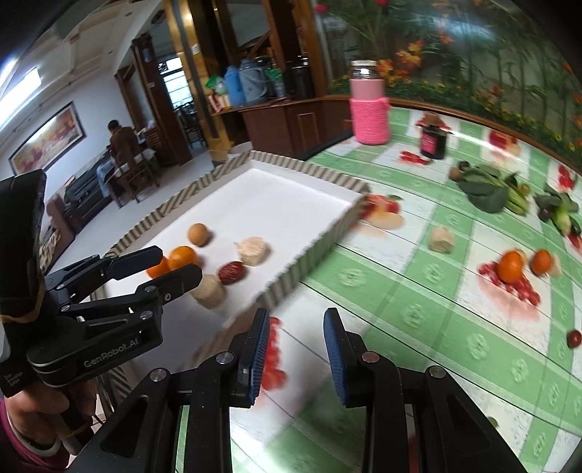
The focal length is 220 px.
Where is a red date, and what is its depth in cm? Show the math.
Pixel: (233, 271)
Edge pixels: (219, 278), (244, 266)
Apparent size = √((244 − 219)² + (278 − 266)²) = 28 px
Physical size ≈ 2.7 cm
Distance from the camera = focal length × physical size / apparent size = 220 × 2.7 / 28 = 21.2 cm
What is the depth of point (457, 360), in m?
0.128
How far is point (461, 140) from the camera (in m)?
0.359
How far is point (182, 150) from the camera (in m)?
3.012
